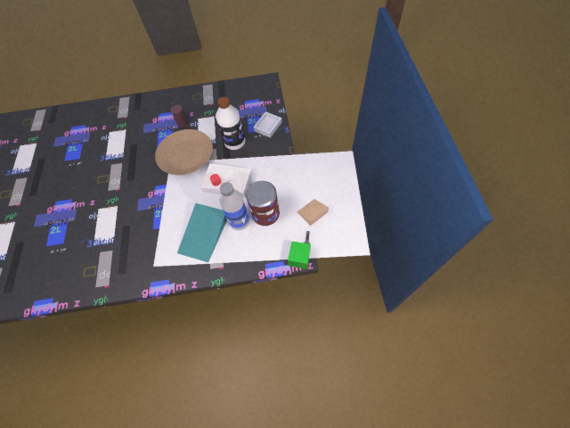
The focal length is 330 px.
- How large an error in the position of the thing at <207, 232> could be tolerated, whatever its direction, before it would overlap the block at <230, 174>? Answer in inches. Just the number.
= 2
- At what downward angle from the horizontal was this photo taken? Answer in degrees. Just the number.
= 62
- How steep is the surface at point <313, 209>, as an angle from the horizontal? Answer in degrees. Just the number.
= 26
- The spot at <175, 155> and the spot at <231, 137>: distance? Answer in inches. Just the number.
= 7
